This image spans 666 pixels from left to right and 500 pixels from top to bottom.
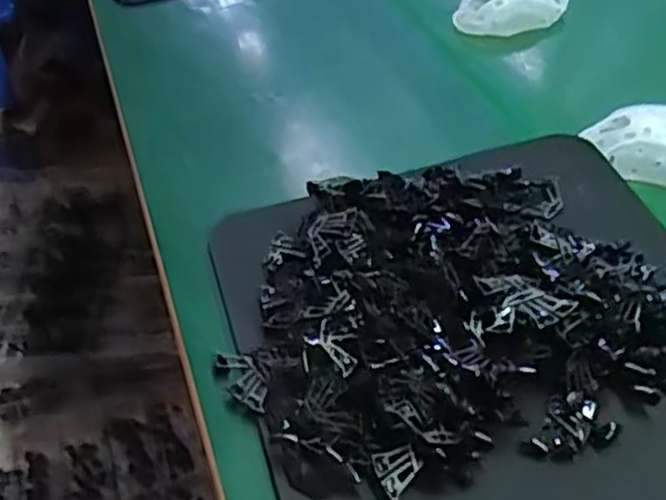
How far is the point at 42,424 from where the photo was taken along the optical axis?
1.203 meters

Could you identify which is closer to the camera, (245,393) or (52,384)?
(245,393)

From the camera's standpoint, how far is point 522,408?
412mm

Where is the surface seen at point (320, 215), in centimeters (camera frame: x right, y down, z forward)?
(-0.9, -2.4, 50.8)

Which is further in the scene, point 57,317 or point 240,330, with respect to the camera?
point 57,317

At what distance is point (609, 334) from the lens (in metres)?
0.422

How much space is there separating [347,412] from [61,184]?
1254mm

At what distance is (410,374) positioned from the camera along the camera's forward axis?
16.17 inches

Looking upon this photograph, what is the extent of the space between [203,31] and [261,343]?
0.421 metres

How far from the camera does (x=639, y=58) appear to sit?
1.193m

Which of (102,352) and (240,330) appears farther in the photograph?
(102,352)

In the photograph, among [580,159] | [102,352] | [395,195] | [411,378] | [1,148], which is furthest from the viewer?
[1,148]

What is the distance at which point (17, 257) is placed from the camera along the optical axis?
4.529 feet

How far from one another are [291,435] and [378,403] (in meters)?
0.051

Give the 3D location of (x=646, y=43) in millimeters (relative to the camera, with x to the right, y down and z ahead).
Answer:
(491, -323, 1174)

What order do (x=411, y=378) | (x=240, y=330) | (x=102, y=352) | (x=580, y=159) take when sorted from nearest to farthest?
(x=411, y=378)
(x=240, y=330)
(x=580, y=159)
(x=102, y=352)

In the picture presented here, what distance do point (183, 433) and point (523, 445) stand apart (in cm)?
86.5

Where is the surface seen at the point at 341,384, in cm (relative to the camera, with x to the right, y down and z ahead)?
(0.5, 7.6, 42.1)

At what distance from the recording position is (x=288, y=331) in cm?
45.2

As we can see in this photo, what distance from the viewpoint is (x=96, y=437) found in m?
1.184

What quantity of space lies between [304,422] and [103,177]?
1.171 meters

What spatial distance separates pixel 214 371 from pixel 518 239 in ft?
0.683

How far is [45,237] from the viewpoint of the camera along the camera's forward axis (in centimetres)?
138.7
